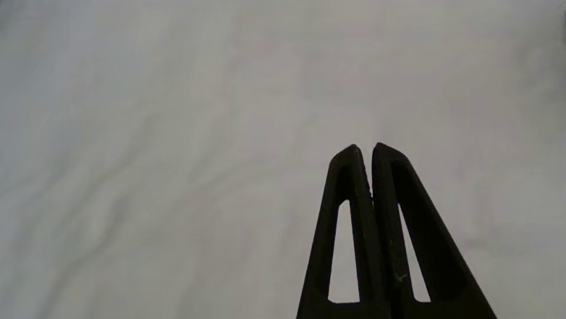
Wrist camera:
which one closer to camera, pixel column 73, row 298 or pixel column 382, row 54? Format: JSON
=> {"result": "pixel column 73, row 298"}
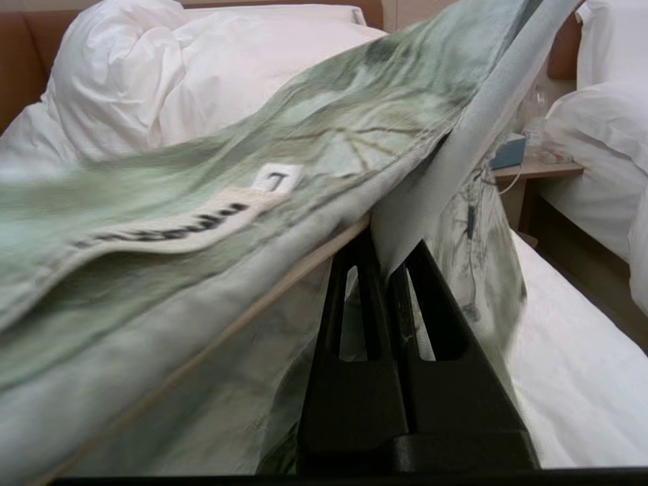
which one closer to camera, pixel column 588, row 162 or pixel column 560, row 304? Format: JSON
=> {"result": "pixel column 560, row 304"}
